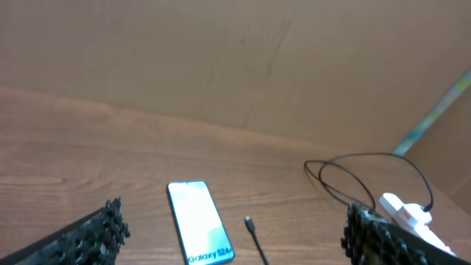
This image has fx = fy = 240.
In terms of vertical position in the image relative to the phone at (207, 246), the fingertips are further up.
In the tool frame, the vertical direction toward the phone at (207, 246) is down.
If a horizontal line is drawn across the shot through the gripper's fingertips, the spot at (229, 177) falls above it.
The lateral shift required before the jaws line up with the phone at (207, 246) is 43 millimetres left.
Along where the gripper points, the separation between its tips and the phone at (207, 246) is 175 millimetres.
